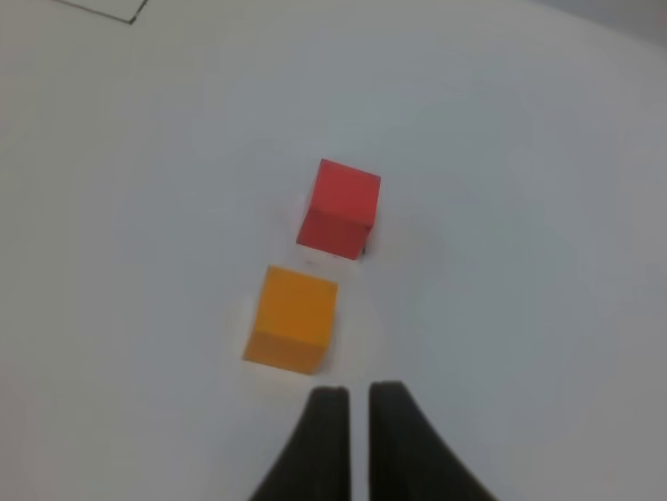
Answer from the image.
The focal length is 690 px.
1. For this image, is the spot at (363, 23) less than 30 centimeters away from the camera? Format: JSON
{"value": false}
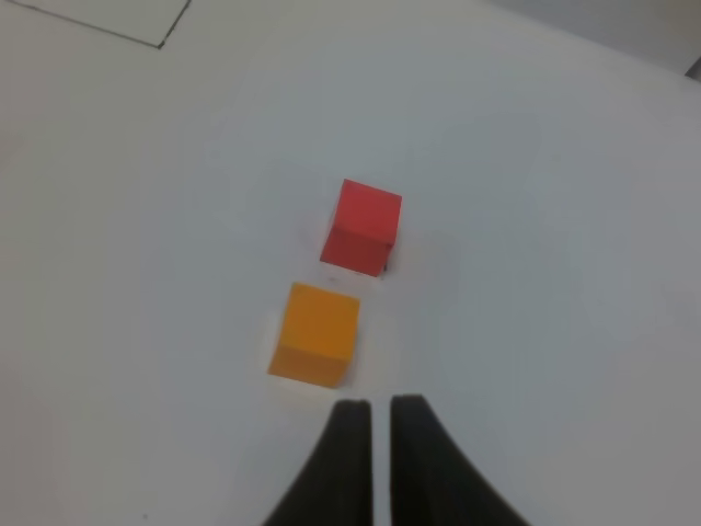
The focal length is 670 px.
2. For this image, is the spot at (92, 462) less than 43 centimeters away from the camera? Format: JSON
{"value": true}
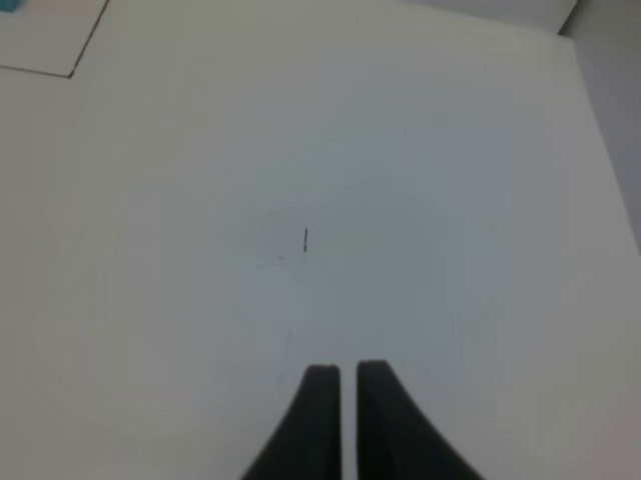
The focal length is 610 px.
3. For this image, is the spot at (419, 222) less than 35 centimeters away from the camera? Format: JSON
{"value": false}
